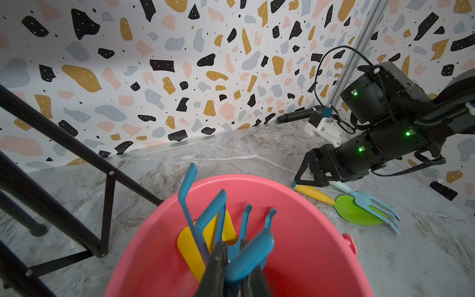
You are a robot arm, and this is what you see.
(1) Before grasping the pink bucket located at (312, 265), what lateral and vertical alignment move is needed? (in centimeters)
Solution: right 8.8 cm, then down 10.1 cm
